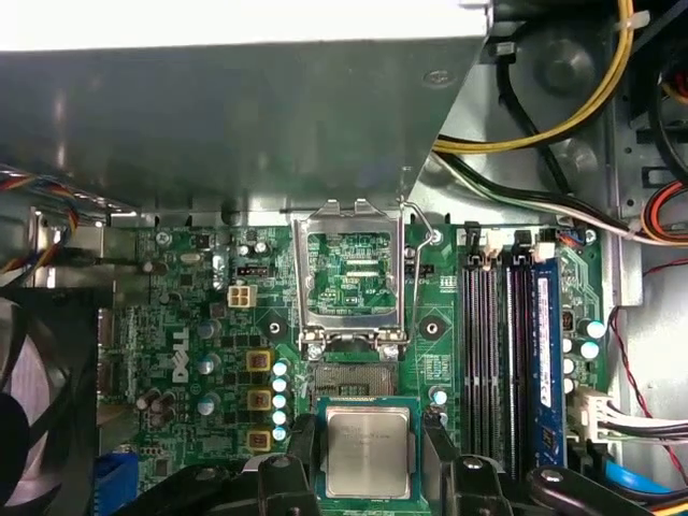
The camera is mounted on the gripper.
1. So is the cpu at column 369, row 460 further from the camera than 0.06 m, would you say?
yes
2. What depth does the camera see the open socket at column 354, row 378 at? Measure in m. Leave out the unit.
0.199
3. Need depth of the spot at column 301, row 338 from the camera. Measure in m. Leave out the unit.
0.201
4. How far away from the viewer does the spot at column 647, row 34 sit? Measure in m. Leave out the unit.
0.191
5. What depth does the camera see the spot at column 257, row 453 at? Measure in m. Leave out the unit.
0.201
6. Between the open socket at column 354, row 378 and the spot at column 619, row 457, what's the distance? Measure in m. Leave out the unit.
0.133
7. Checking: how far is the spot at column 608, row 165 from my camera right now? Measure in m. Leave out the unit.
0.211
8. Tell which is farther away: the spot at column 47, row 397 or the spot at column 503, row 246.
spot at column 503, row 246
